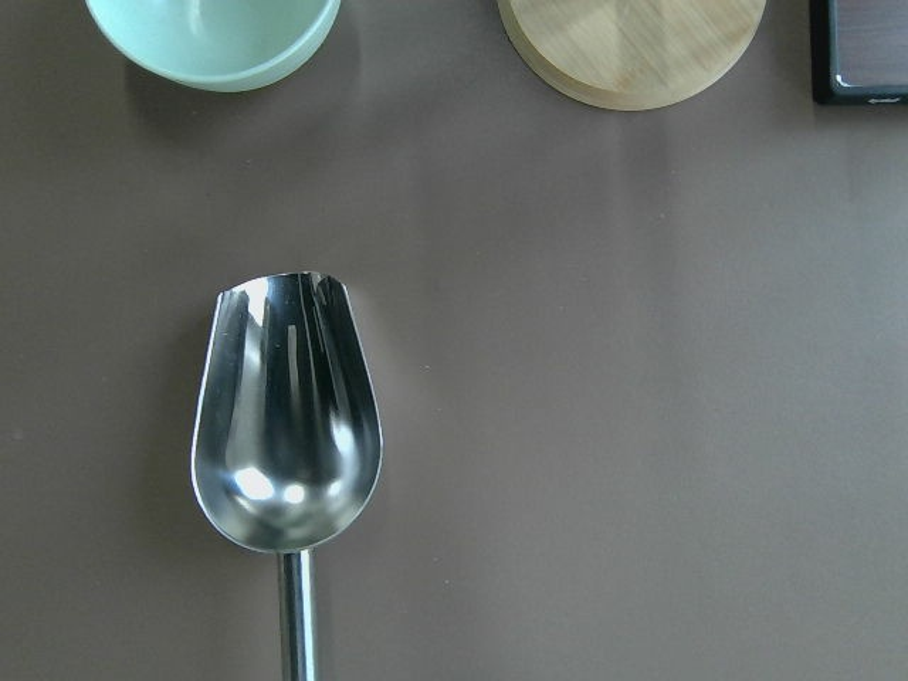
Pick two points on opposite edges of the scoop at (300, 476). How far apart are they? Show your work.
Real size ~ 9.2 cm
Endpoints: (192, 476), (376, 476)
Size in pixels = 376 - 192 = 184 px
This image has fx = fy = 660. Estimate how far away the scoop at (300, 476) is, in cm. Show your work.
Depth = focal length * real size / size in pixels = 660 * 9.2 / 184 = 33.0 cm
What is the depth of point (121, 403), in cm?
37.1
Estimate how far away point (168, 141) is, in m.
0.373
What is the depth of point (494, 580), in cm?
36.1
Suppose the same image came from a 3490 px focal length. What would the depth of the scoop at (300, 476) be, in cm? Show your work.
Depth = focal length * real size / size in pixels = 3490 * 9.2 / 184 = 174.5 cm
